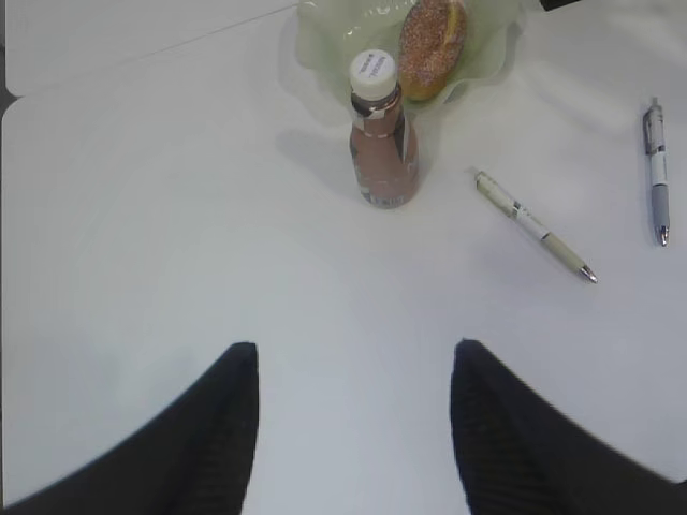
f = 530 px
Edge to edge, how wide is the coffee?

0.050 meters.

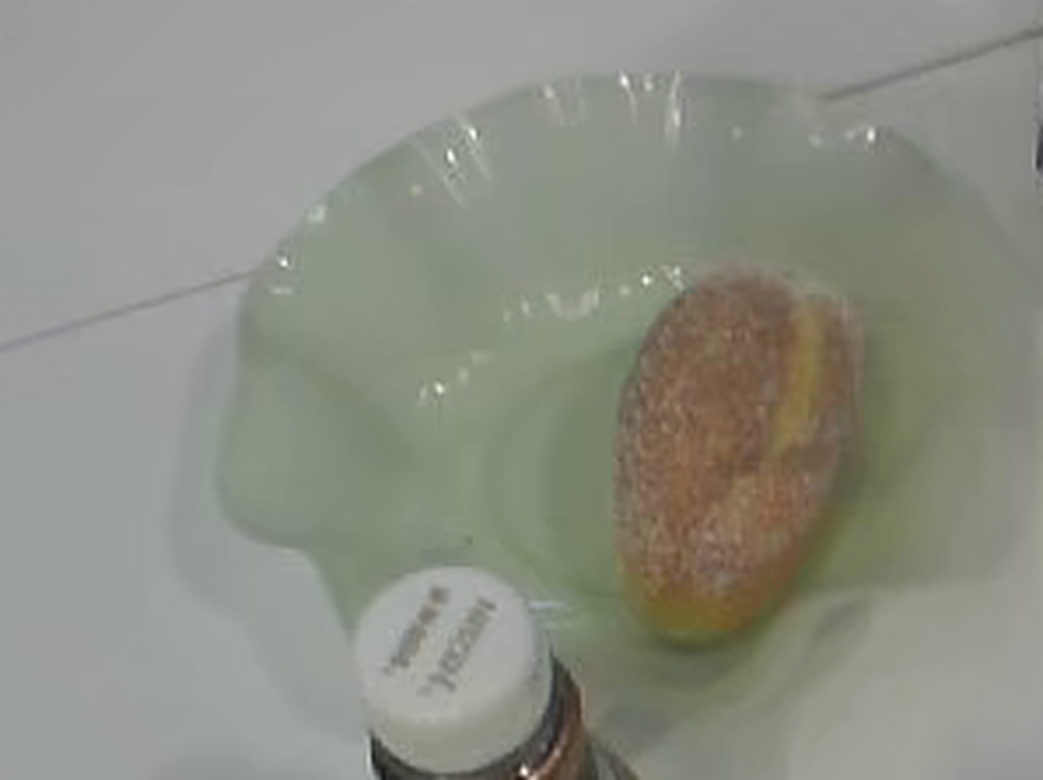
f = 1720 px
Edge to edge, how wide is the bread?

0.061 meters.

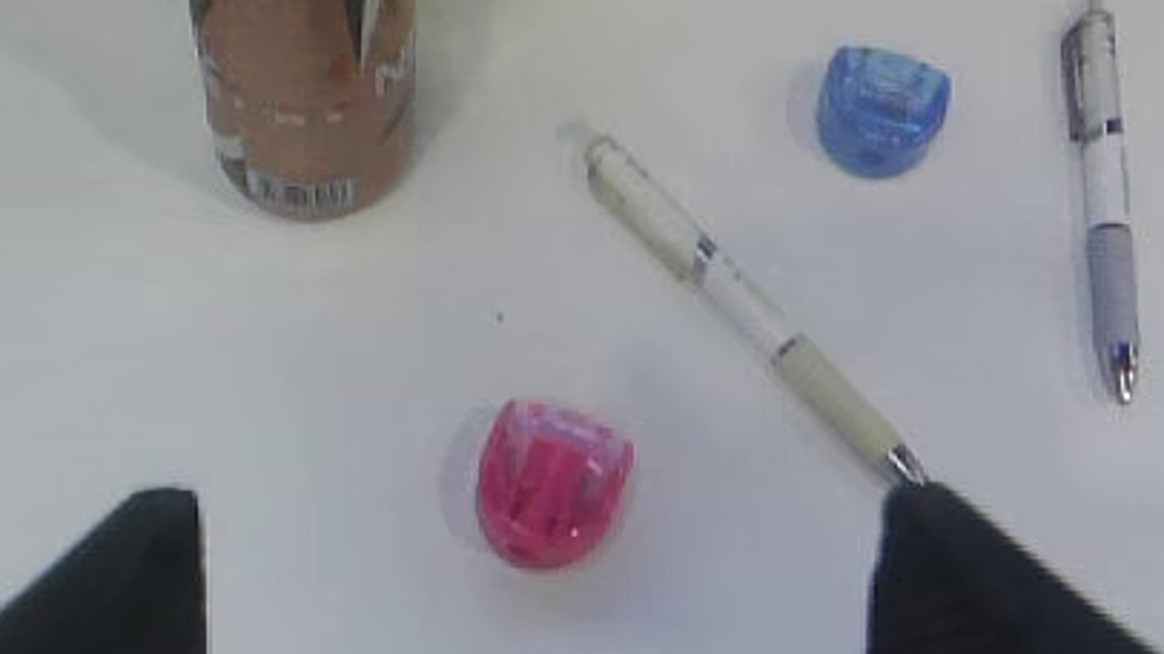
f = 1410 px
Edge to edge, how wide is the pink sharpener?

0.039 meters.

